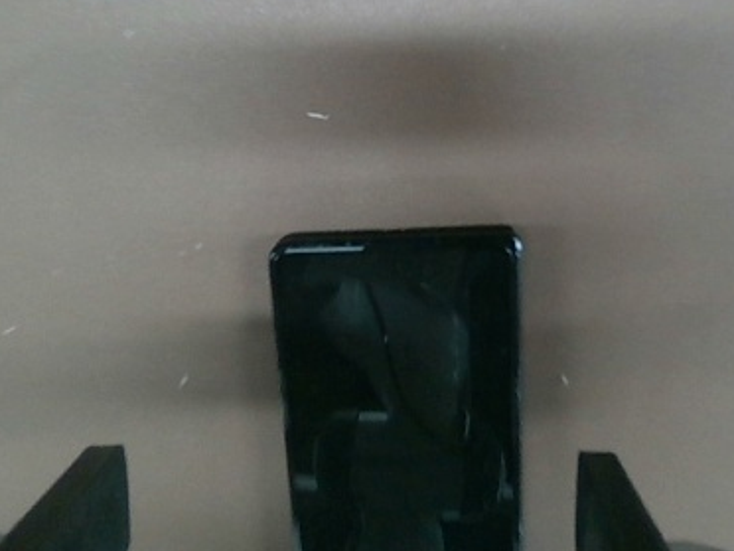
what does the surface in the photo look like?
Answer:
it's a plain brownish-grey surface with a few small pale specks on it.
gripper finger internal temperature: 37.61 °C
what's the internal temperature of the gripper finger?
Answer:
37.61 °c
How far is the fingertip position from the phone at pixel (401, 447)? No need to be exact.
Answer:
2 inches.
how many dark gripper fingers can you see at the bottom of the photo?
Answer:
there are two gripper fingers in view.
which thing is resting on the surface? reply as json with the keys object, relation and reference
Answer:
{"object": "shiny black phone", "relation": "on", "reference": "surface"}
